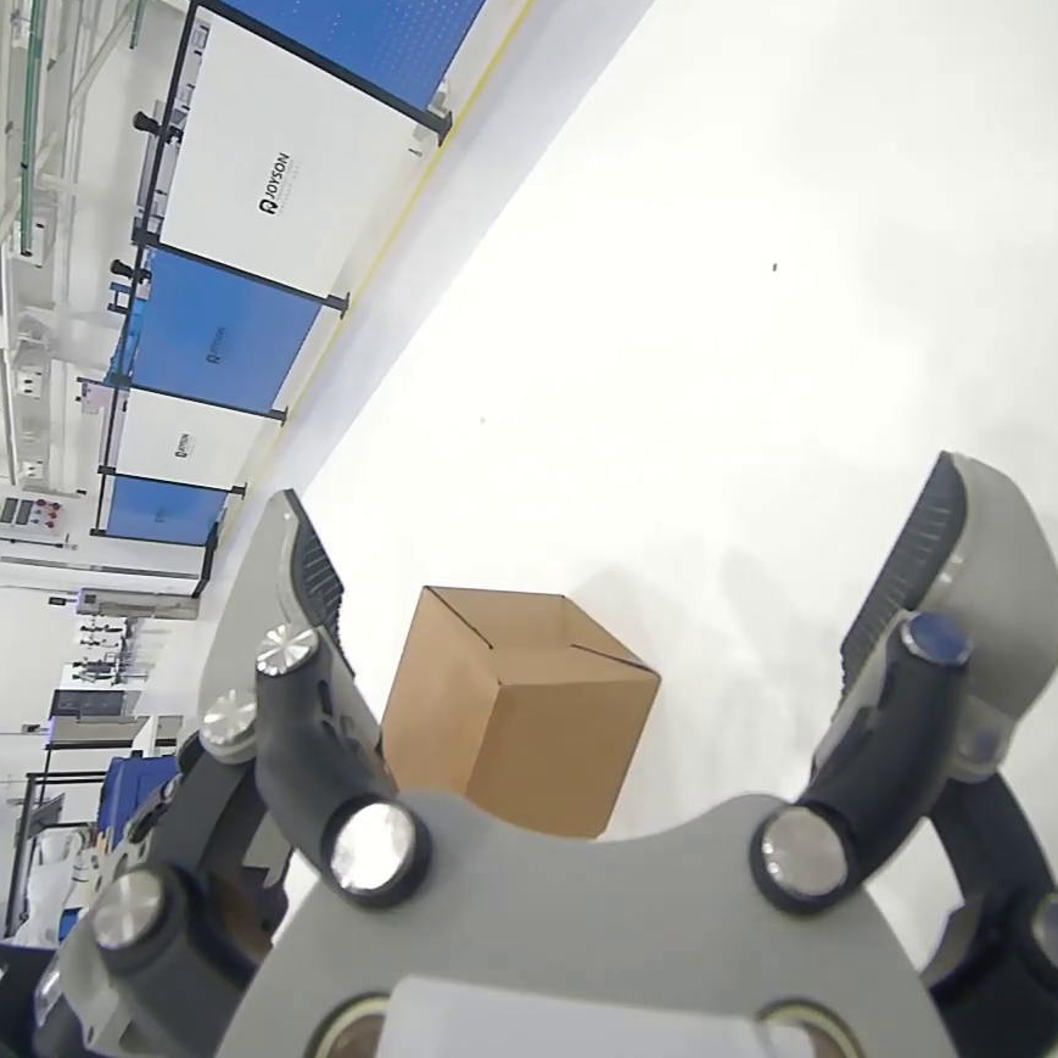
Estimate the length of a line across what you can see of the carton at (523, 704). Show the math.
Physical span ≈ 11.2 cm
Endpoints: (398, 661), (637, 743)
Span in the image = √((637 − 398)² + (743 − 661)²) = 253 px
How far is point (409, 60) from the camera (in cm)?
280.8
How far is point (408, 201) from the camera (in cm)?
353.8
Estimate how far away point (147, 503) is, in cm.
479.8
